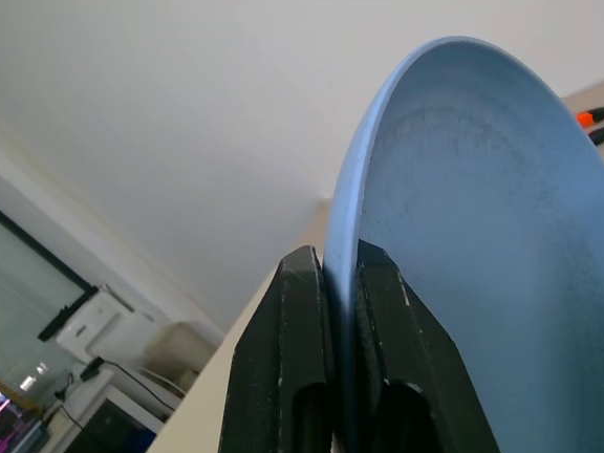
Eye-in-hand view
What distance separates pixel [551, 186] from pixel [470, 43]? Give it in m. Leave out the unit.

0.086

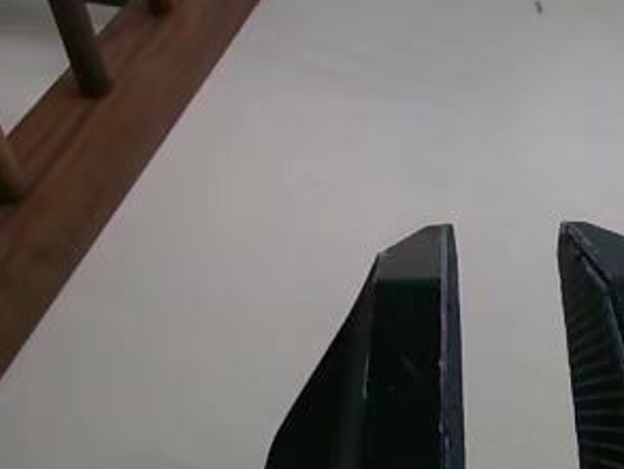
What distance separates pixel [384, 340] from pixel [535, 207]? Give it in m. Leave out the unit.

0.139

